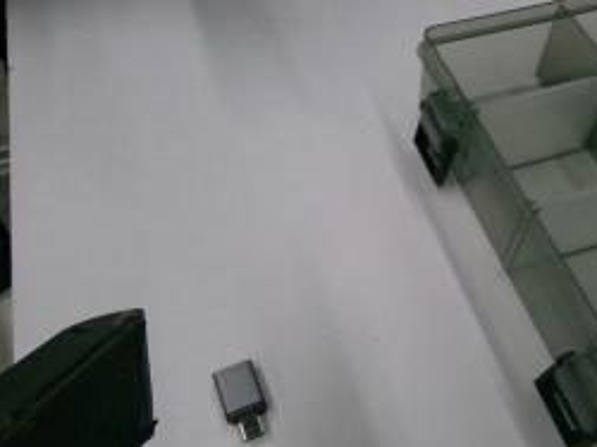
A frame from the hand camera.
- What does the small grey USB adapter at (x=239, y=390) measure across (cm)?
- 1.4 cm
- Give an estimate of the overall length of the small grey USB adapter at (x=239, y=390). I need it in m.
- Around 0.026 m, longest side.
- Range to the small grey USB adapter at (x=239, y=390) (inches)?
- It's roughly 7.0 in from the lens.
